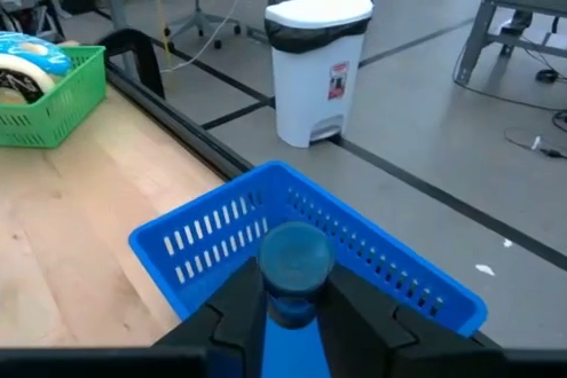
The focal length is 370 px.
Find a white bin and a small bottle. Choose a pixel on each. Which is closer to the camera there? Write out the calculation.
White bin: pixel (315, 28), depth ≈ 137.1 cm
Small bottle: pixel (298, 252), depth ≈ 9.0 cm
Comparison: 9.0 < 137.1
Answer: small bottle
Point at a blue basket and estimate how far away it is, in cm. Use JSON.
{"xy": [194, 245], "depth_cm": 23.2}
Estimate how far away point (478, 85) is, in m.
2.188
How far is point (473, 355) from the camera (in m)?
0.040
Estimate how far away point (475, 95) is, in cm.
210.8
